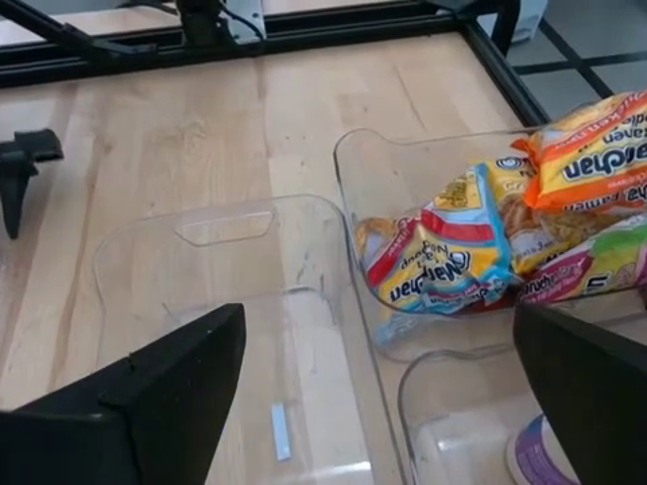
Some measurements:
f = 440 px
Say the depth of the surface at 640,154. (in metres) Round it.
About 0.28 metres from the camera.

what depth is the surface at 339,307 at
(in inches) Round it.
About 15 inches from the camera.

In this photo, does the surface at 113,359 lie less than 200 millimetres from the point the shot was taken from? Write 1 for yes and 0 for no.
0

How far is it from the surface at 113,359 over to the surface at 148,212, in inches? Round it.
6 inches

